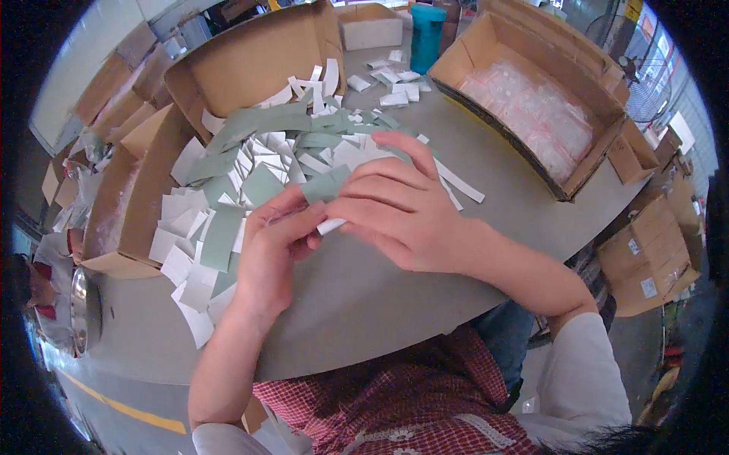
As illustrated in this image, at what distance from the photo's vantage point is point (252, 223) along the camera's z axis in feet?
0.64

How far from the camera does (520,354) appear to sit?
37.2 centimetres

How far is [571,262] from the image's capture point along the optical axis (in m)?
0.27

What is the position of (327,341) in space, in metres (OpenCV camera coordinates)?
(-0.050, 0.134, 0.250)

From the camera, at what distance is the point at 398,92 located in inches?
15.37

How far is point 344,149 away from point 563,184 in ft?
1.22

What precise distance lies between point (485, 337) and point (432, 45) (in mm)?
638

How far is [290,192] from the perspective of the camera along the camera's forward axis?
21.5 centimetres

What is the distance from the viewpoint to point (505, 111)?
329 millimetres

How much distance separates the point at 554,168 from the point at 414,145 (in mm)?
299

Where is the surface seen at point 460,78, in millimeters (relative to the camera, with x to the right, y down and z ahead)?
(176, -292, 359)

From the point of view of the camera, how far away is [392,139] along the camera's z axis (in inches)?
7.11

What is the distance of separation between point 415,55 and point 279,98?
31.1cm

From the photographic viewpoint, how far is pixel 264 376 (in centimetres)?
24.0

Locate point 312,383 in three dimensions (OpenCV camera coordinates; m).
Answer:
(-0.113, 0.306, 0.375)

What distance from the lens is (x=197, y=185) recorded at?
32.3 centimetres
